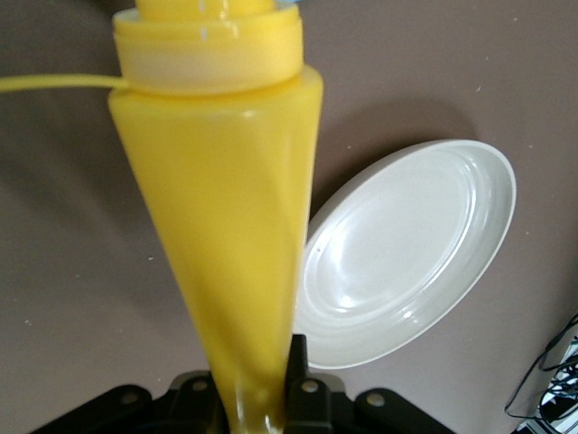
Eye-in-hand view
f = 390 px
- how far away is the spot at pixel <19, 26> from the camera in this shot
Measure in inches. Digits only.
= 5.2
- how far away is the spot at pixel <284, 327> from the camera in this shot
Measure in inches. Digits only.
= 5.1
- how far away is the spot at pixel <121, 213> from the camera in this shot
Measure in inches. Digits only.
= 7.4
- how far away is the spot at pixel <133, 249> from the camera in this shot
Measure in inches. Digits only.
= 7.9
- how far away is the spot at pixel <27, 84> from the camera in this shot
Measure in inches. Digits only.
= 5.5
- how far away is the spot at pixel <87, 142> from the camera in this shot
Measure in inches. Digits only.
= 6.4
